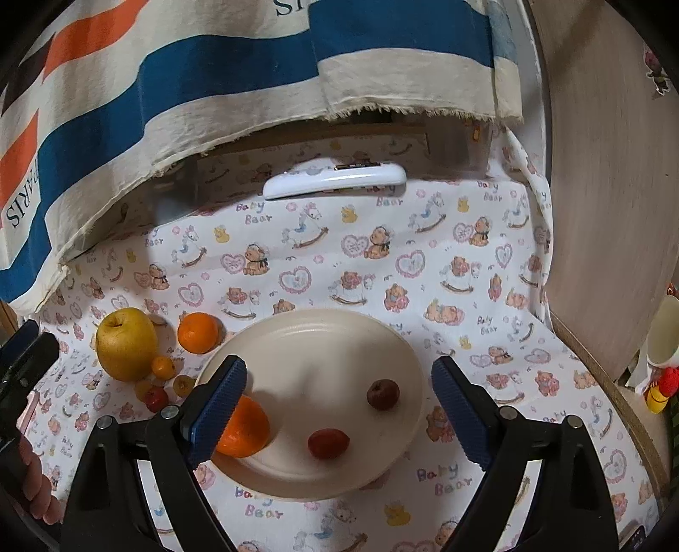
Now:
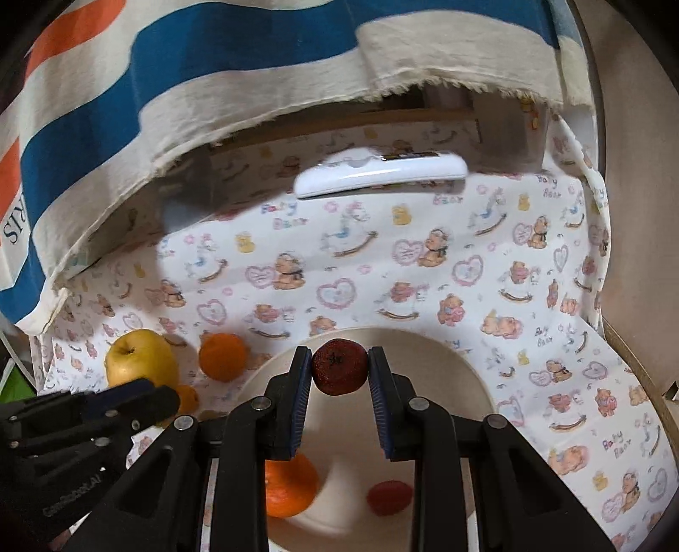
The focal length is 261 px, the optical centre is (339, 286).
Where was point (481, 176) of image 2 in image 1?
[421, 182]
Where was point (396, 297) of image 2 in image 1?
[346, 285]
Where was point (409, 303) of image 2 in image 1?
[358, 290]
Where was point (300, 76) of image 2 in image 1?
[273, 98]
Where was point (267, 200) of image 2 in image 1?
[241, 200]
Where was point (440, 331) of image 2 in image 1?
[386, 316]
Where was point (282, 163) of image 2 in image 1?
[257, 170]
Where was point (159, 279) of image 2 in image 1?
[148, 264]
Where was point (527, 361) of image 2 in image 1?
[470, 346]
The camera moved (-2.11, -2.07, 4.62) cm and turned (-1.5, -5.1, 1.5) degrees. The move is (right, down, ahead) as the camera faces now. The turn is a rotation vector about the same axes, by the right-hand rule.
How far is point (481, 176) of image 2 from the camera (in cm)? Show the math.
Match in image 1: (421, 182)
Lens distortion: too large to triangulate
Estimated depth ≈ 19.2 cm
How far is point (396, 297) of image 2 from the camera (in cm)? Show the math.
Match in image 1: (346, 285)
Lens distortion: small
Without the rotation = (346, 285) rotated by (1.5, 5.1, -1.5) degrees = (369, 278)
Parallax in x = 369 − 396 = -27 px
Pixels from centre = 369 − 339 = 30 px
Depth = (focal length × move right − pixels from centre × move ahead) / parallax = (261 × (-2.11) − 30 × 4.62) / (-27) = (-550.71 − 138.6) / (-27) = -689.31 / (-27) = 25.5 cm
